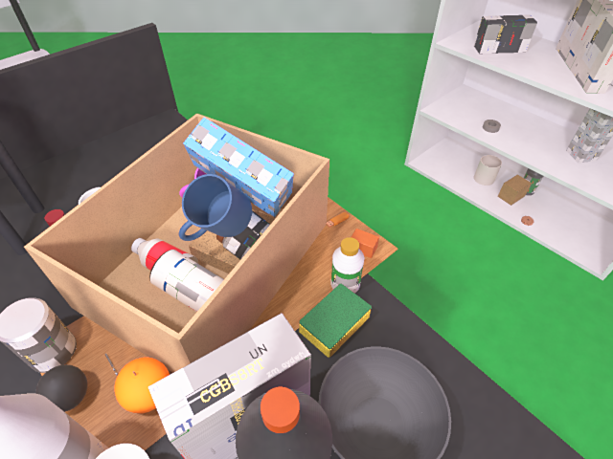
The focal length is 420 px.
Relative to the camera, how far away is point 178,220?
87.4 cm

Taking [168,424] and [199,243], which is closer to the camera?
[168,424]

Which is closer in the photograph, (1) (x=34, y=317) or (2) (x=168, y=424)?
(2) (x=168, y=424)

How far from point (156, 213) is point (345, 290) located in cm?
40.7

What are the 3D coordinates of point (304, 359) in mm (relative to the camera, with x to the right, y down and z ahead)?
(-3, 136, 442)

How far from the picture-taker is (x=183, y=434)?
1.299ft

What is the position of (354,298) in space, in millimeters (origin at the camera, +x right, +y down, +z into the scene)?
(80, 117, 710)

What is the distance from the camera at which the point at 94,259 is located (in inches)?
28.88

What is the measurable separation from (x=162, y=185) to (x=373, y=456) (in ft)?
1.96

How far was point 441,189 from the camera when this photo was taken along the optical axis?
188.7 centimetres

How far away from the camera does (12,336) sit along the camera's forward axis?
0.58 metres

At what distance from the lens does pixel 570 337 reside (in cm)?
141.4

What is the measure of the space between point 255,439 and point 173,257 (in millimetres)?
387

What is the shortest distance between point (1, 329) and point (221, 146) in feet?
1.36

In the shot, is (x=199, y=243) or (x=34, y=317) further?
(x=199, y=243)

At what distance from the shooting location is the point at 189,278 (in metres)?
0.65

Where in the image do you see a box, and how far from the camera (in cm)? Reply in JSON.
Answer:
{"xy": [229, 387], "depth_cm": 41.9}

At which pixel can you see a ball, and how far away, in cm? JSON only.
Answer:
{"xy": [63, 386], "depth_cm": 58.1}

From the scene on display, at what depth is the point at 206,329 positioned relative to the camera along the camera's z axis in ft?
1.86
